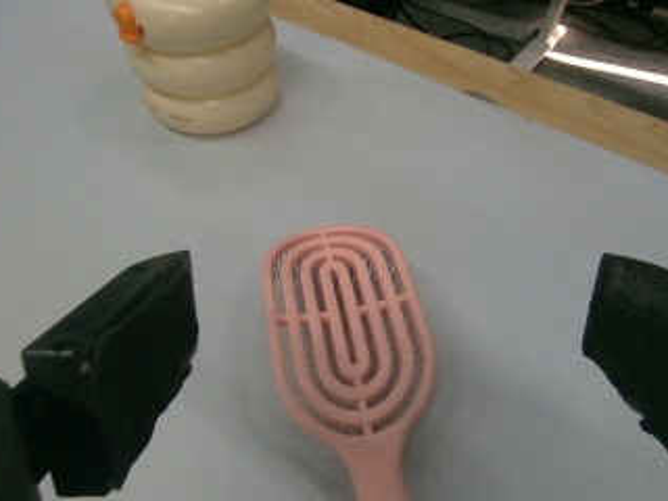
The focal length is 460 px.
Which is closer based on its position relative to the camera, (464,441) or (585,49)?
(464,441)

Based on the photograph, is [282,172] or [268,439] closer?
[268,439]

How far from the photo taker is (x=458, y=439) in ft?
0.696

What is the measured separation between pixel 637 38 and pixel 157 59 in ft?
6.145

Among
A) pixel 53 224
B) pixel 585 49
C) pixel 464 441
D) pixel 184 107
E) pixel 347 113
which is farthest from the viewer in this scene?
pixel 585 49

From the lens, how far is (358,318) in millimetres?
212

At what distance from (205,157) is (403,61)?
0.223 meters

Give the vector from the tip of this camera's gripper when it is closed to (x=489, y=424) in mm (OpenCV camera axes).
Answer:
(63, 77, 104)

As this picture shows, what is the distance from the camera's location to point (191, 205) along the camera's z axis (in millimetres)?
296

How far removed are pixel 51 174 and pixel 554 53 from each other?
1.656 metres

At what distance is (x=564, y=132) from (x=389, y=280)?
25.1 centimetres

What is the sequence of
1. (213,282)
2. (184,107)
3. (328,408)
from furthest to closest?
(184,107) → (213,282) → (328,408)

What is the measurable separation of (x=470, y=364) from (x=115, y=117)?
30.8cm

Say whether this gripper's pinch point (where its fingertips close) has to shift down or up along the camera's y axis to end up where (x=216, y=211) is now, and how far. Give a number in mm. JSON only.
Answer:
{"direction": "up", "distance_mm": 31}

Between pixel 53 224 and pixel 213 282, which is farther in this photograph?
pixel 53 224

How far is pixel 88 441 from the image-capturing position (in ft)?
0.207

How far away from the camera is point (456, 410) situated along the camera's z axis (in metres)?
0.220

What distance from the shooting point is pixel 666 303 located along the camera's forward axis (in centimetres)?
7.0

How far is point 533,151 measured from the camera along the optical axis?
331 millimetres

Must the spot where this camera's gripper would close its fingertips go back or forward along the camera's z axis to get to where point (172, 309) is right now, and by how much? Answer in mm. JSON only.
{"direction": "back", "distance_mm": 32}

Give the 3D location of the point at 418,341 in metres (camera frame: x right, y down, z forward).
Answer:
(0.038, 0.041, 0.206)

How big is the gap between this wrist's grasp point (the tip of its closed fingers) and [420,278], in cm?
15.7

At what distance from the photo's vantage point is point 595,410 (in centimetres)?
21.9

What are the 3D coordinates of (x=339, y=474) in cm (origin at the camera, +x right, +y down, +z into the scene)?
(0.2, 10.1, 20.3)

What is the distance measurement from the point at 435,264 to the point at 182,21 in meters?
0.204

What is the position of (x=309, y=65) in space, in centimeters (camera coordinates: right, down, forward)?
(-2.1, -15.9, 39.1)

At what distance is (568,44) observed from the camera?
1555mm
